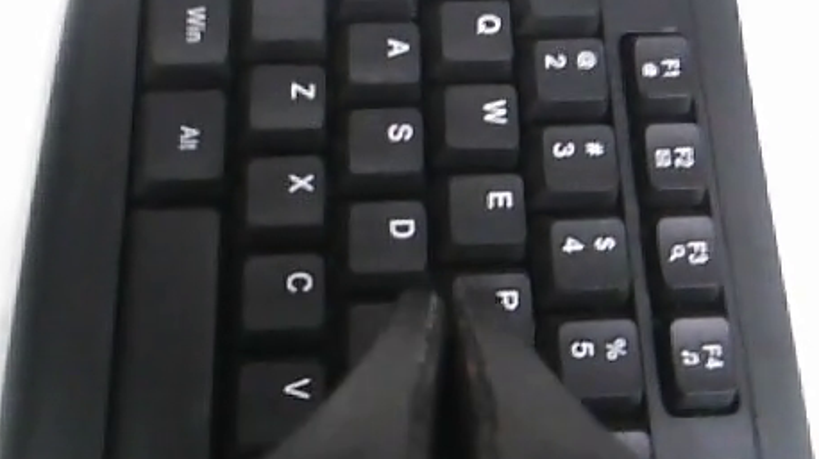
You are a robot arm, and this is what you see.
Ignoring sideways offset, the keyboard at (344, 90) is ahead of the fingertips along the gripper's axis by 6.8 cm.
To center the keyboard on the tool axis, the gripper moves 1.9 cm to the left and 2.4 cm up.
